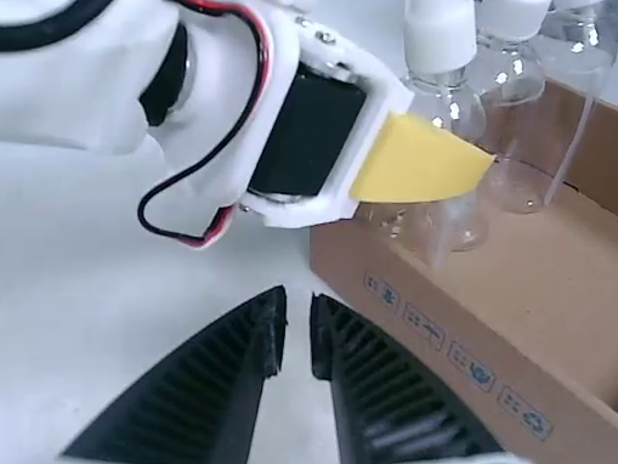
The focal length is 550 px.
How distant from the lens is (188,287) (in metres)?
0.244

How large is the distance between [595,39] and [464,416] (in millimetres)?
197

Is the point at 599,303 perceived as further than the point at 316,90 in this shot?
Yes

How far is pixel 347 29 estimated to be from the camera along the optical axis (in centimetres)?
42.9

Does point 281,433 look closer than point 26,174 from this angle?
Yes

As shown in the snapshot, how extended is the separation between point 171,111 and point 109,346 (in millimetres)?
138

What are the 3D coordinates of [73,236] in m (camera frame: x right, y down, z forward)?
(-0.112, 0.002, 0.264)

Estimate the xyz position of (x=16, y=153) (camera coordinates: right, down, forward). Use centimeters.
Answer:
(-16.0, -4.3, 30.6)

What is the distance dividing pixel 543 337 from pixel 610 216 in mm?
91

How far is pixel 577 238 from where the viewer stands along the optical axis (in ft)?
0.883

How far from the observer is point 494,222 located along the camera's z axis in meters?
0.275

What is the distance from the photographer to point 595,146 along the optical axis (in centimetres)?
27.1

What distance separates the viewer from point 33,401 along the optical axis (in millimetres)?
206

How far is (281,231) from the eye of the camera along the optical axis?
270mm

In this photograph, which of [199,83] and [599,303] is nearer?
[199,83]

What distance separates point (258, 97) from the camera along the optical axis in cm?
10.8

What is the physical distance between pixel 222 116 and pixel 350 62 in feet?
0.097
